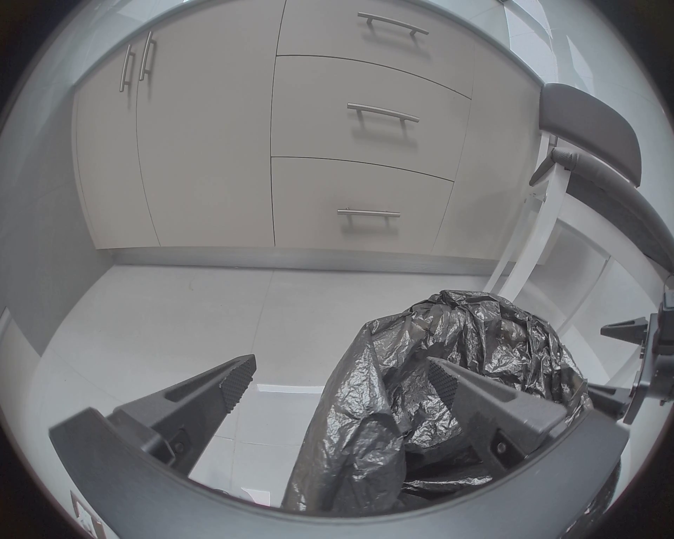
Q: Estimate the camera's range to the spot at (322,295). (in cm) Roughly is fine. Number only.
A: 49
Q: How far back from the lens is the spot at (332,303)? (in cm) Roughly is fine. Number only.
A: 47
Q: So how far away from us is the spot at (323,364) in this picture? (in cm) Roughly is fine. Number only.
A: 33
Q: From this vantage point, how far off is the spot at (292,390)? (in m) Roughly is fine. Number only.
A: 0.28
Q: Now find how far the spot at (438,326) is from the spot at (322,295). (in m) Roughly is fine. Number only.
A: 0.40
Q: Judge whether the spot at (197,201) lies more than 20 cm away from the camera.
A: Yes
